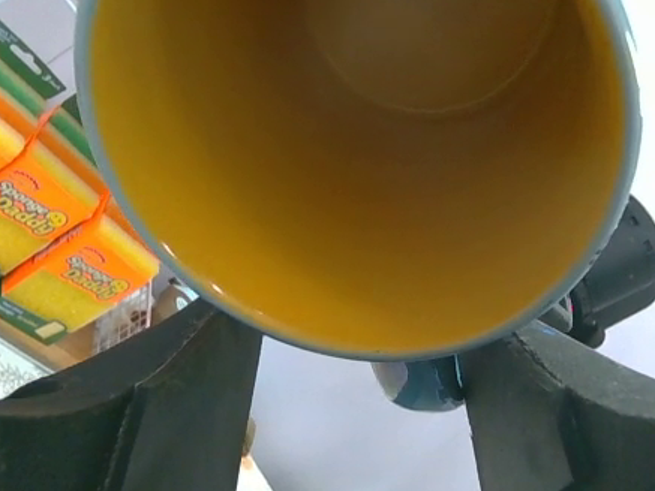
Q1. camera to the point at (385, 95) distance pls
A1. approximately 14.9cm

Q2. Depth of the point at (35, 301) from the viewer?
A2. approximately 51.3cm

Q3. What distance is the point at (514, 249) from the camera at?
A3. approximately 10.0cm

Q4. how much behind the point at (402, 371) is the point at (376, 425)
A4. approximately 70.7cm

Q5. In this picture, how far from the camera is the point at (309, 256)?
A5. approximately 11.1cm

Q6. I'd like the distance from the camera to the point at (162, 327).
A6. approximately 10.3cm

